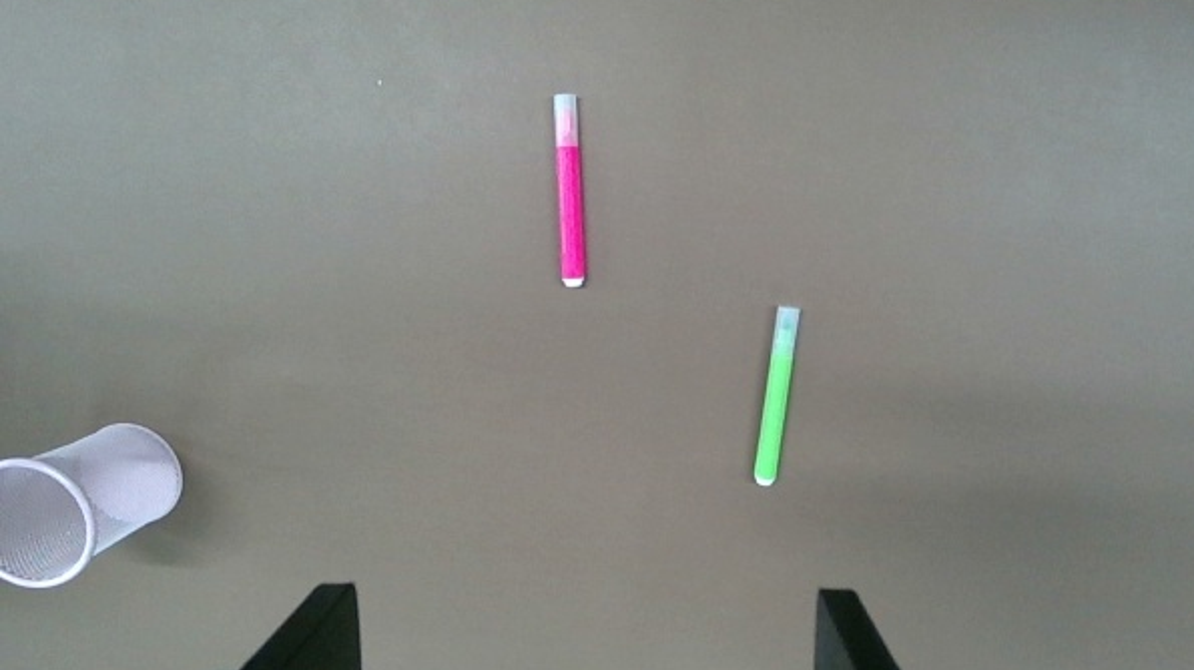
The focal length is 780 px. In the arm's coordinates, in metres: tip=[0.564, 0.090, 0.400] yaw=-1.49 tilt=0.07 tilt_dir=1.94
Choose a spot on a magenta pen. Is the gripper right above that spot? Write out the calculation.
Magenta pen: pixel (564, 103)
Spot straight below the gripper: (665, 332)
Gap right in the picture: about -0.066 m
Gap up in the picture: about 0.162 m
Picture right, in the arm's axes = (cos(yaw), sin(yaw)) = (cos(-1.49), sin(-1.49)) = (0.081, -0.997)
Picture up, in the arm's axes = (-sin(yaw), cos(yaw)) = (0.997, 0.081)
Move = gap right * picture right + gap up * picture up = -0.066 * (0.081, -0.997) + 0.162 * (0.997, 0.081) = (0.156, 0.079) m
Target = tip + move = (0.564, 0.090) + (0.156, 0.079) = (0.720, 0.169) m
Distance to move = sqrt(0.156^2 + 0.079^2) = 0.175 m
Lined up (within 0.02 m)? 0.175 >= 0.02, so no
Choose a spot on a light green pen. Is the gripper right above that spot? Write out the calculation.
Light green pen: pixel (787, 313)
Spot straight below the gripper: (665, 332)
Gap right in the picture: about 0.087 m
Gap up in the picture: about 0.014 m
Picture right, in the arm's axes = (cos(yaw), sin(yaw)) = (cos(-1.49), sin(-1.49)) = (0.081, -0.997)
Picture up, in the arm's axes = (-sin(yaw), cos(yaw)) = (0.997, 0.081)
Move = gap right * picture right + gap up * picture up = 0.087 * (0.081, -0.997) + 0.014 * (0.997, 0.081) = (0.021, -0.086) m
Target = tip + move = (0.564, 0.090) + (0.021, -0.086) = (0.585, 0.004) m
Distance to move = sqrt(0.021^2 + (-0.086)^2) = 0.089 m
Lined up (within 0.02 m)? 0.089 >= 0.02, so no
